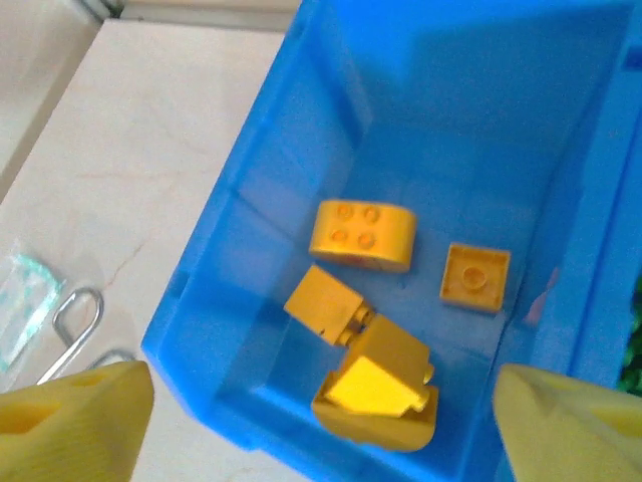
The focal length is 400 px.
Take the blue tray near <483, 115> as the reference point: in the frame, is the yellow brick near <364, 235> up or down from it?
down
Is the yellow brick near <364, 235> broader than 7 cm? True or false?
False.
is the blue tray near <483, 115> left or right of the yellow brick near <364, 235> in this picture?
right
